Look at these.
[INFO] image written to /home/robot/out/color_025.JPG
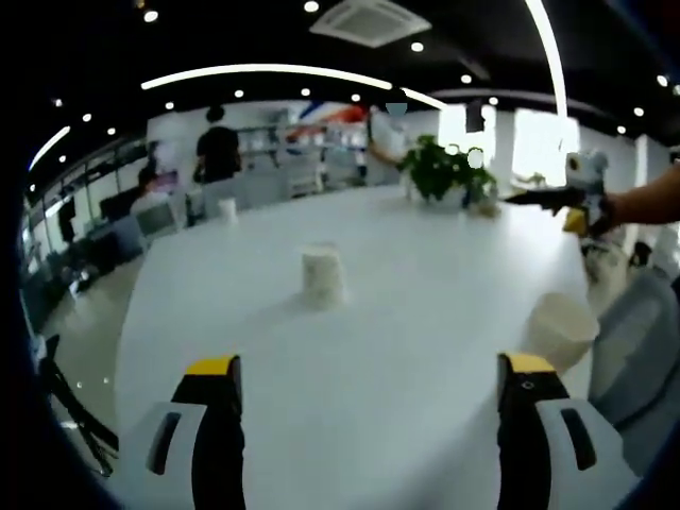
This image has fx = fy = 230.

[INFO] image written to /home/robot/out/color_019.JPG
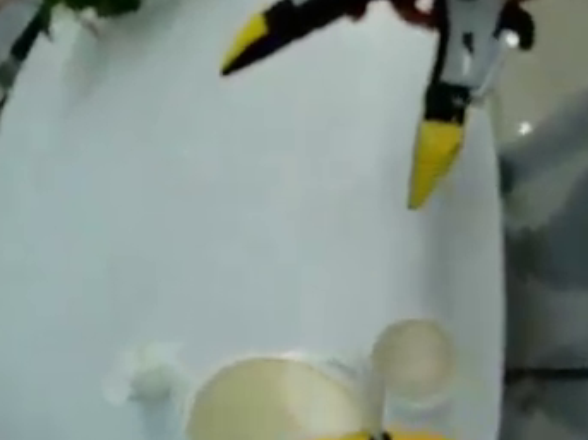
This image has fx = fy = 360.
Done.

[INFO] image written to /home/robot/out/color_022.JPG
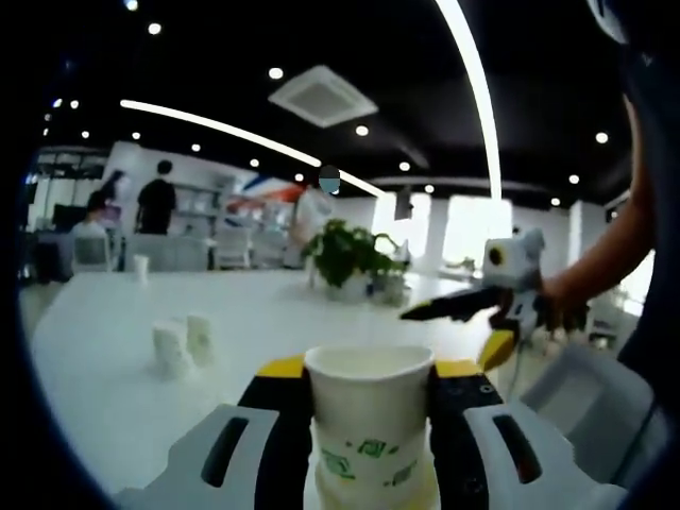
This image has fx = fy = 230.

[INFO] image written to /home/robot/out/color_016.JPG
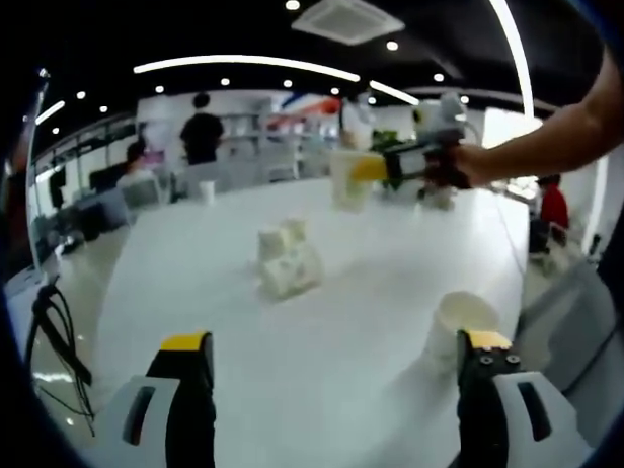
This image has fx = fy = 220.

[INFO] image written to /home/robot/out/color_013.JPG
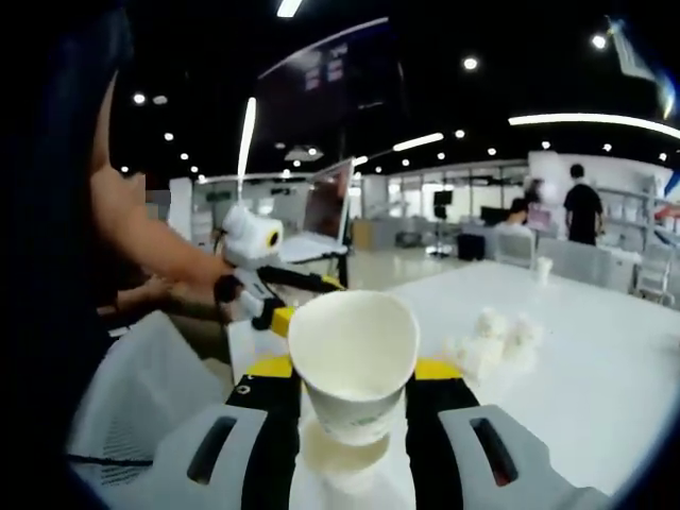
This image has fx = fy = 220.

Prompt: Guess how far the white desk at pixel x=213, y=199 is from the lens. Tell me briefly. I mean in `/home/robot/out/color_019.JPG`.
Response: Close to 44.9 cm.

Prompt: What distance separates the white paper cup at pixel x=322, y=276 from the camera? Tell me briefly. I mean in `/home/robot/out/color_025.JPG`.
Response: 30.5 cm, roughly.

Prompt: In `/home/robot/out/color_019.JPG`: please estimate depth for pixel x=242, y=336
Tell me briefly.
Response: 39.5 cm or so.

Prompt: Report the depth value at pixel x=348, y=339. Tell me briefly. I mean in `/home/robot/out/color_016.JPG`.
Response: Around 25.5 cm.

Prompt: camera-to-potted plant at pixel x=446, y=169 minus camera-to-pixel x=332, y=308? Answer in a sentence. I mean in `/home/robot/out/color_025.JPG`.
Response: It's 40.1 cm farther away.

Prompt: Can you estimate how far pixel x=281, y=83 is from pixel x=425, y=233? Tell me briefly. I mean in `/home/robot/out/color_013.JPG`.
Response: Somewhere around 554.1 cm.

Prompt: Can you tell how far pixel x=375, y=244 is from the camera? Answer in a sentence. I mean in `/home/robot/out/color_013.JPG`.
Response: The camera is 547.7 cm from pixel x=375, y=244.

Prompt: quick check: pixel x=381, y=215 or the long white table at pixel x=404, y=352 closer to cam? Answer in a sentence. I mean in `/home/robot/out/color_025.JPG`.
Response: The long white table at pixel x=404, y=352 is closer.

